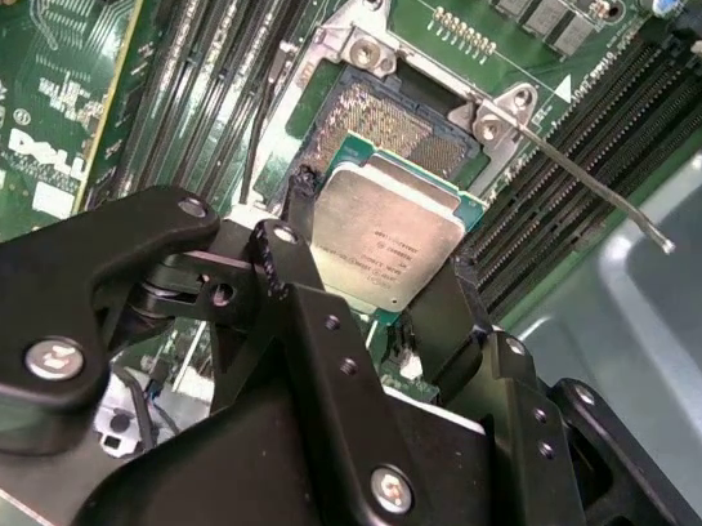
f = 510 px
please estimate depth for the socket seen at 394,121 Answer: 16.4 cm
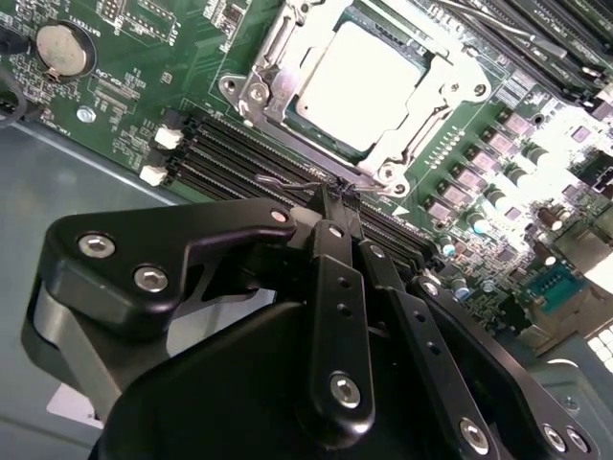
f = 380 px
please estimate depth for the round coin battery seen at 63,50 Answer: 15.6 cm
